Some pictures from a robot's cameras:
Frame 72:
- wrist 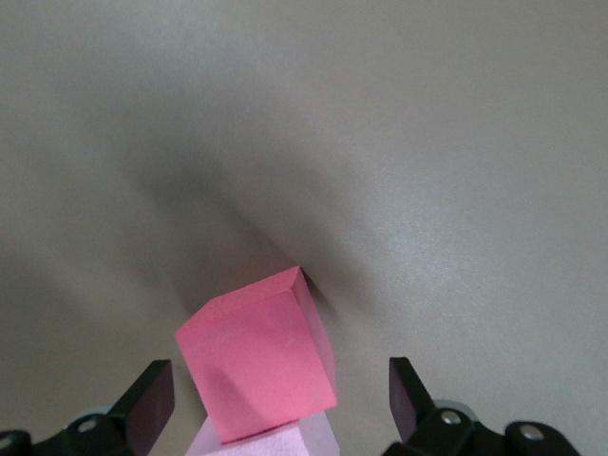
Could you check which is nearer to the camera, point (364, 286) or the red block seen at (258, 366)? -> the red block seen at (258, 366)
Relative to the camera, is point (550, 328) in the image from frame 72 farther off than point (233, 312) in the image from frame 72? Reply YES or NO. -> YES
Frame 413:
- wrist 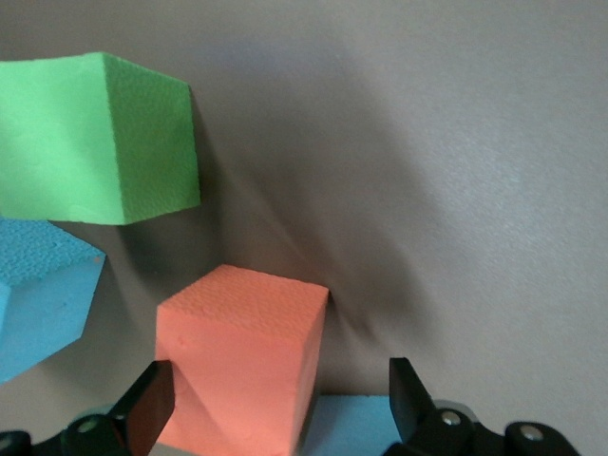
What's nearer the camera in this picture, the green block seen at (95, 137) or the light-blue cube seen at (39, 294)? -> the green block
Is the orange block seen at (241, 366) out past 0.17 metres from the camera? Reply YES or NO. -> NO
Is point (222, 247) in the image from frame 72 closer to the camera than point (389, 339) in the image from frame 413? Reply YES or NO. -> NO
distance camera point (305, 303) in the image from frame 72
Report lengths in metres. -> 0.186 metres
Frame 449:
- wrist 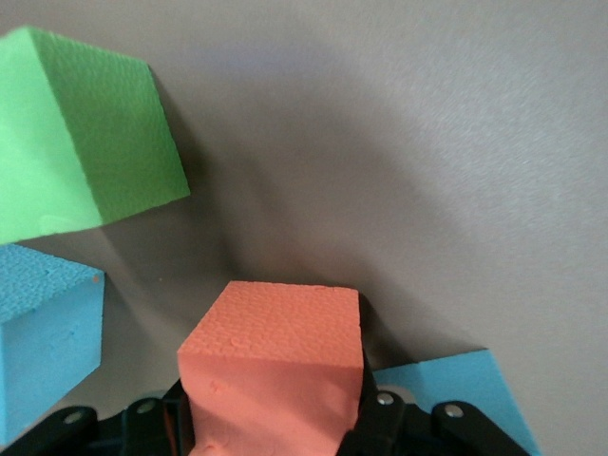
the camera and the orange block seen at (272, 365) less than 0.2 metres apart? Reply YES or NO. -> YES
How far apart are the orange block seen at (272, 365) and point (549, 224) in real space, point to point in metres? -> 0.119 metres
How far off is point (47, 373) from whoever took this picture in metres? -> 0.172 metres
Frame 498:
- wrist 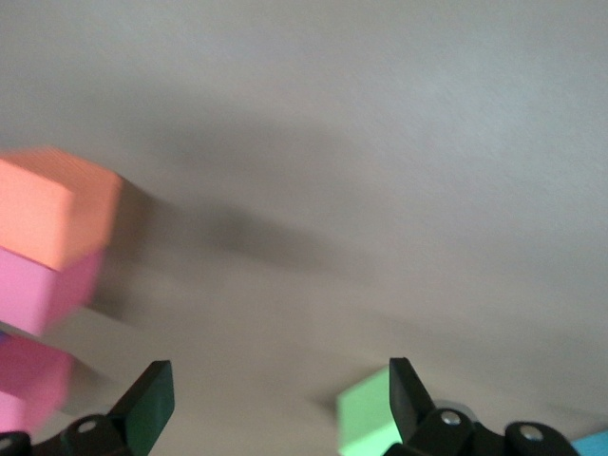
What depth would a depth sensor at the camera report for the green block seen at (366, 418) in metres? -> 0.283 metres
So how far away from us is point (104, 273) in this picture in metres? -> 0.316 metres
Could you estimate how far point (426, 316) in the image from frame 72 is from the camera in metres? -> 0.219 metres
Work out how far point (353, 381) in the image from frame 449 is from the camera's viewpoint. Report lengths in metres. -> 0.109 metres
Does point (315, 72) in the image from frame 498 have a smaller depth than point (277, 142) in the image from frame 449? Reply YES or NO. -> NO
